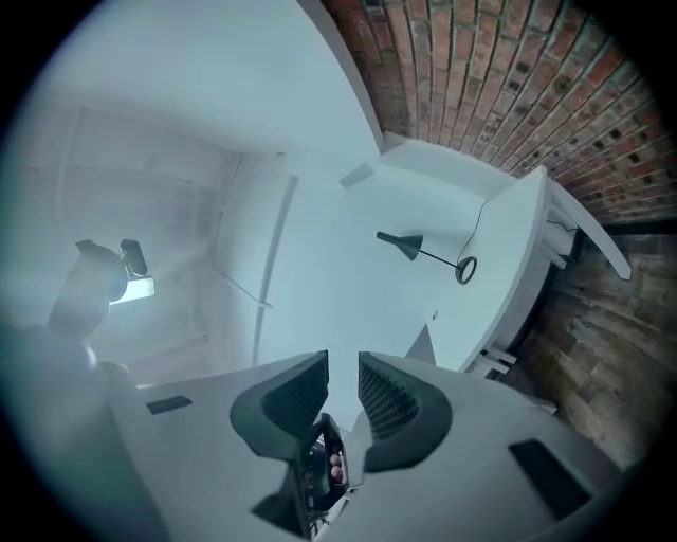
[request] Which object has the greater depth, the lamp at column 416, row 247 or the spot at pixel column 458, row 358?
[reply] the lamp at column 416, row 247
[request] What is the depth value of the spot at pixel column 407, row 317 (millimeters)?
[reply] Roughly 948mm.
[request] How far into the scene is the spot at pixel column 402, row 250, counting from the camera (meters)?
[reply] Estimated at 0.72m.
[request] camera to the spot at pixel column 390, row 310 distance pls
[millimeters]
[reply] Approximately 985mm.
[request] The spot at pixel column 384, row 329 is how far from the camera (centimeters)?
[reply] It's about 101cm away.
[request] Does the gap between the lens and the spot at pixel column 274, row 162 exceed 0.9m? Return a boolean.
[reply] True
